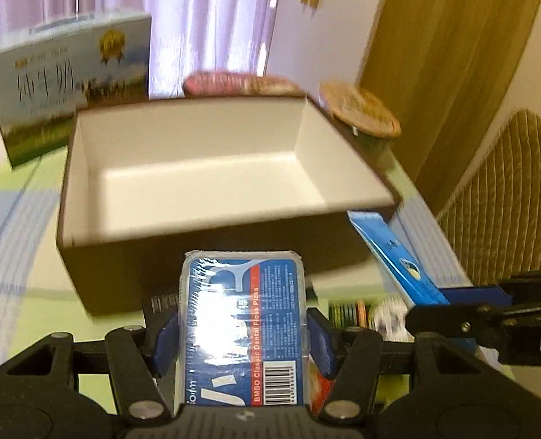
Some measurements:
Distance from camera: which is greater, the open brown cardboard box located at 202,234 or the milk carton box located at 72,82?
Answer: The milk carton box.
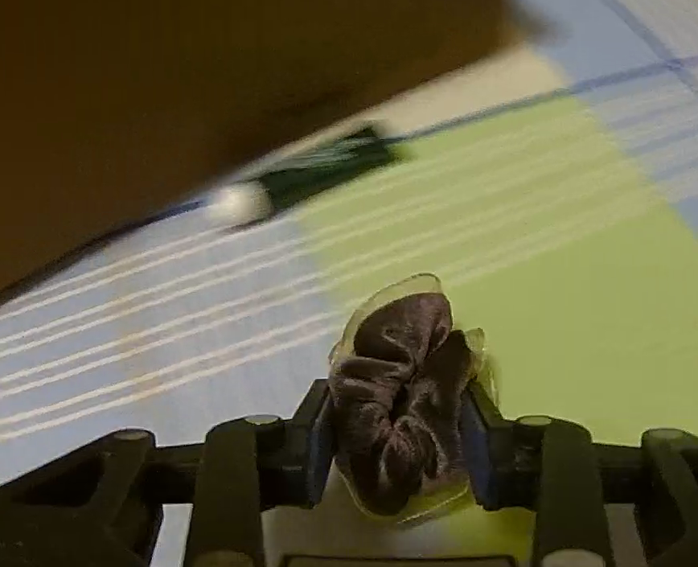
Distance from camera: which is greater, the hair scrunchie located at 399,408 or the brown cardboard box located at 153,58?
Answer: The brown cardboard box.
